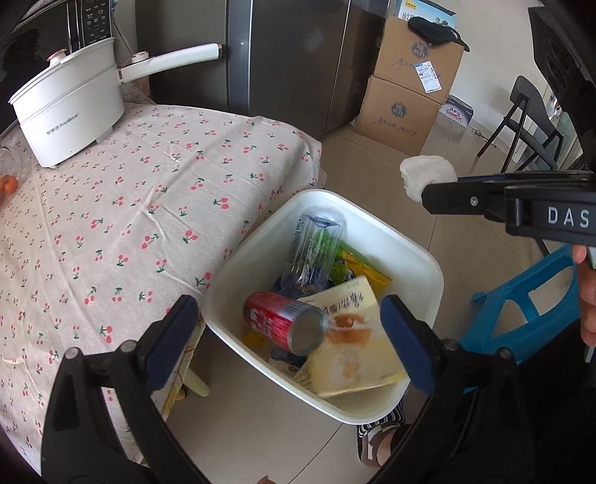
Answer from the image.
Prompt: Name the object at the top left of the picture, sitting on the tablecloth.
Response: A white electric cooking pot

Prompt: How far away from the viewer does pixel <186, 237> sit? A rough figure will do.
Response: About 0.18 metres

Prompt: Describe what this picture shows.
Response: A gripper is held above a white bin containing a red can, a clear plastic container and food packaging, next to a table with a cherry-patterned cloth and a white pot on it.

